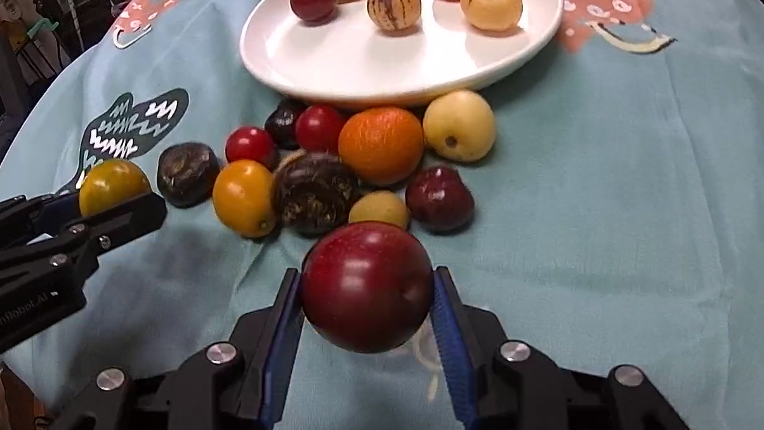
Input: The dark fruit at <365, 285>: how wide? Measure in centimeters.
Output: approximately 3.8 centimeters
